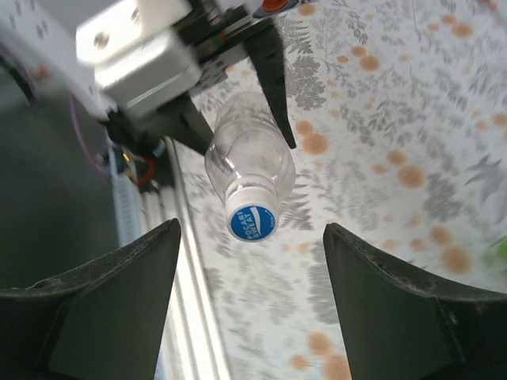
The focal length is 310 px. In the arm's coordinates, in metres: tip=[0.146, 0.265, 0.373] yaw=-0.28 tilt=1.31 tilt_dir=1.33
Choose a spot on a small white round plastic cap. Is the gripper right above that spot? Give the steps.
Small white round plastic cap: pixel (250, 206)
Where the gripper would land: (259, 244)
Offset right in the picture ~ -0.001 m
Offset up in the picture ~ 0.015 m
Picture right, in the arm's axes = (cos(yaw), sin(yaw)) = (cos(-0.28), sin(-0.28)) = (0.961, -0.276)
Picture up, in the arm's axes = (-sin(yaw), cos(yaw)) = (0.276, 0.961)
Move = offset right * picture right + offset up * picture up = -0.001 * (0.961, -0.276) + 0.015 * (0.276, 0.961) = (0.003, 0.015) m
New position = tip + move = (0.146, 0.265) + (0.003, 0.015) = (0.149, 0.280) m
Distance to move = sqrt(0.003**2 + 0.015**2) = 0.015 m
Lined up (within 0.02 m)? 0.015 < 0.02, so yes
